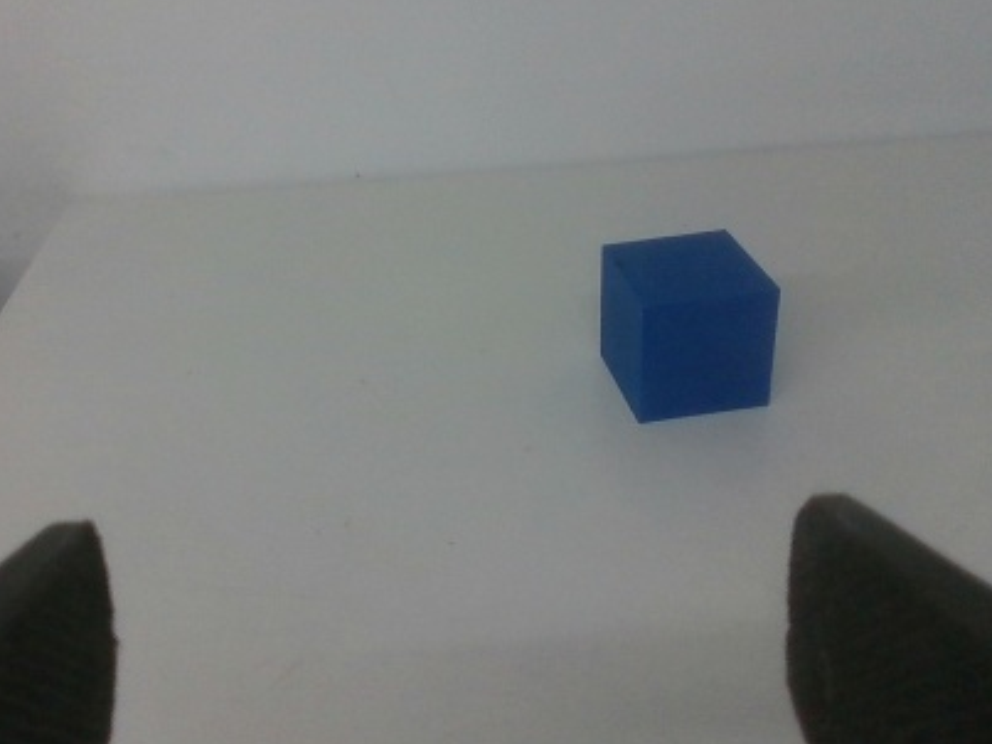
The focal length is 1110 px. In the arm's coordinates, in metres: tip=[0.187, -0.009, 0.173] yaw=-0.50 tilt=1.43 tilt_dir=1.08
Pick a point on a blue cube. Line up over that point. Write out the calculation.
Blue cube: at (688, 304)
Going straight down, the gripper lands: below the image
Error right in the image ≈ 0.083 m
Error up in the image ≈ 0.252 m
Image right, in the arm's axes = (cos(yaw), sin(yaw)) = (cos(-0.50), sin(-0.50)) = (0.878, -0.479)
Image up, in the arm's axes = (-sin(yaw), cos(yaw)) = (0.479, 0.878)
Move = error right * image right + error up * image up = 0.083 * (0.878, -0.479) + 0.252 * (0.479, 0.878) = (0.194, 0.181) m
Target = tip + move = (0.187, -0.009) + (0.194, 0.181) = (0.381, 0.172) m
Distance to move = sqrt(0.194^2 + 0.181^2) = 0.265 m
Already lined up (within 0.02 m)? 0.265 >= 0.02, so no
